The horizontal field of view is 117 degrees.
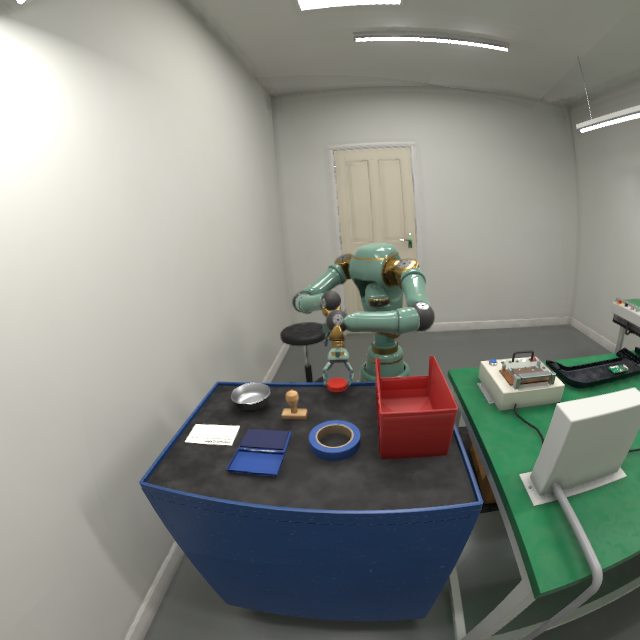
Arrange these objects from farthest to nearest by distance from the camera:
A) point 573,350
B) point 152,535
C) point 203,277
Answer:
point 573,350
point 203,277
point 152,535

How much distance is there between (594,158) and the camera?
2.10 m

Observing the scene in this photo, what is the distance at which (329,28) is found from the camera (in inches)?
58.34

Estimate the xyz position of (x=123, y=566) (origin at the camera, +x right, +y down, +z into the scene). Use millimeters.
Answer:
(-686, 860, 691)

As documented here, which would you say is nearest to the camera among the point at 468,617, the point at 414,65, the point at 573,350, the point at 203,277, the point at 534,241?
the point at 468,617

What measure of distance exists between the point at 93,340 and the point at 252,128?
7.222 ft

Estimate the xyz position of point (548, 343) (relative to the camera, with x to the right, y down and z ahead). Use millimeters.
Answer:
(2409, 248, 2674)

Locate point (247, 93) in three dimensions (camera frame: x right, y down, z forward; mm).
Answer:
(-599, -1870, 2058)

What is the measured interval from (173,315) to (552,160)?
12.841 ft

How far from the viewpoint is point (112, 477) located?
30.75 inches

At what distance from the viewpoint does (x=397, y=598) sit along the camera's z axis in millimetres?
583

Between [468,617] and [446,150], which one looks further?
[446,150]

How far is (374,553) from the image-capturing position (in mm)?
500

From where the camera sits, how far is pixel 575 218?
2.66 meters

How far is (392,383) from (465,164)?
9.630 ft

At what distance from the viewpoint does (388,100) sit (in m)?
2.60

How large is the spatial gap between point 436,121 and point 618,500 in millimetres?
3350

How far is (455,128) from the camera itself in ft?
8.52

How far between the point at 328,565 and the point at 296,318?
3023 mm

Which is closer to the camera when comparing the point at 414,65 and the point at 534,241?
the point at 414,65

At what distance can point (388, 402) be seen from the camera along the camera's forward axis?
783mm

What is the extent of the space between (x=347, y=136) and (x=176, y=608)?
146.54 inches

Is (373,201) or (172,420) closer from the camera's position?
(172,420)
